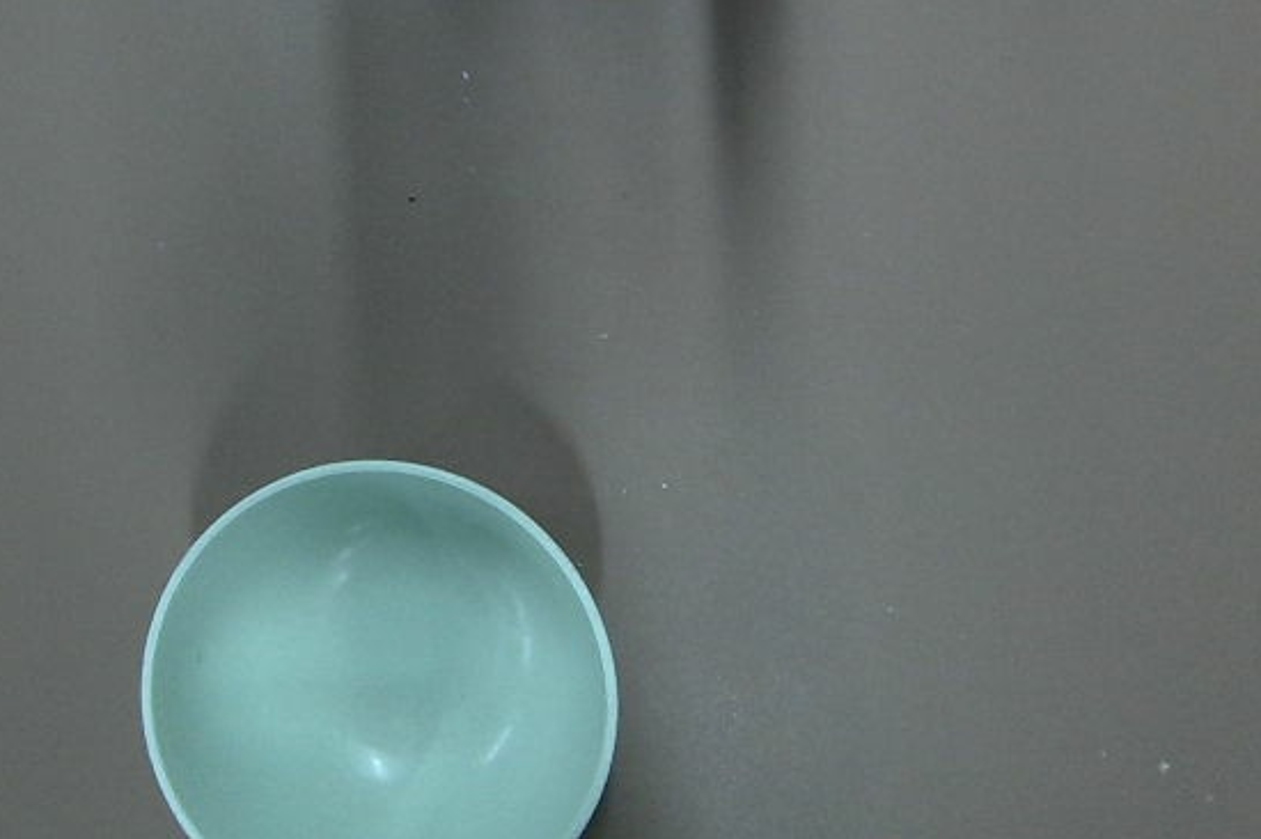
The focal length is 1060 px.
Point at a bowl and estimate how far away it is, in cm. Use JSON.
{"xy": [379, 663], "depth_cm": 35.0}
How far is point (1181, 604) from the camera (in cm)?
33.7
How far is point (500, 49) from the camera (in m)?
0.345
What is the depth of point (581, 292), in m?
0.346
